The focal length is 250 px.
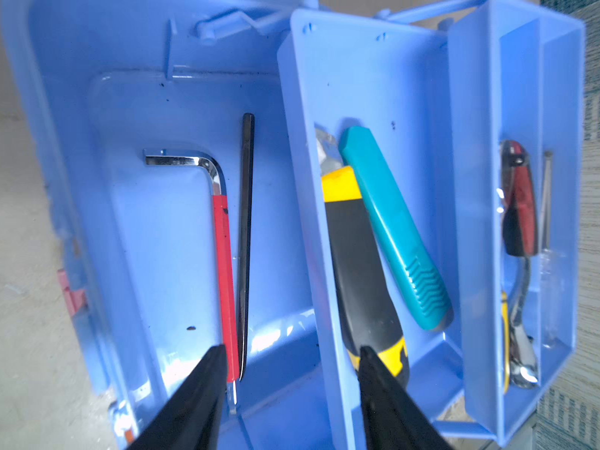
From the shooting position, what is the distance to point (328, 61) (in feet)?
0.44

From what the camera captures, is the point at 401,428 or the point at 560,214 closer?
the point at 401,428

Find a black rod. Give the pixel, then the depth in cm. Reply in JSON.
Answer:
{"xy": [245, 233], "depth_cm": 19.4}

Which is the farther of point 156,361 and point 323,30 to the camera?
point 156,361

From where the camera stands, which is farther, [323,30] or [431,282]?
[431,282]

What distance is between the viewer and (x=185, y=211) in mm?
175

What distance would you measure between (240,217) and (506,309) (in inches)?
7.44

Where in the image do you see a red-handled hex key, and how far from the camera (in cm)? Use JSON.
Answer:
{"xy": [225, 273], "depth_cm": 18.7}

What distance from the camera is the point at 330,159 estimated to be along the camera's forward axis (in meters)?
0.13

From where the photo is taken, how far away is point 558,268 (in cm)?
20.7

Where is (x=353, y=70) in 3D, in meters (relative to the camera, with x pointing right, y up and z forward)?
(0.031, 0.084, 0.145)

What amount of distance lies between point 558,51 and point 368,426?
0.827 ft

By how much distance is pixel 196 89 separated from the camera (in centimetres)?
17.1

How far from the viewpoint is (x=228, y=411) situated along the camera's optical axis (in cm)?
20.4

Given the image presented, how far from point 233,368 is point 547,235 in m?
0.26

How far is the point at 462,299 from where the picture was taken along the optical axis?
0.16m

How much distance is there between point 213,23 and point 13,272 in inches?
6.61

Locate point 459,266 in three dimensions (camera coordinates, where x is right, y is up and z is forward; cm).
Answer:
(9.6, -2.3, 15.5)

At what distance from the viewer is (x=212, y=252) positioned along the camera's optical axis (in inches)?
7.33
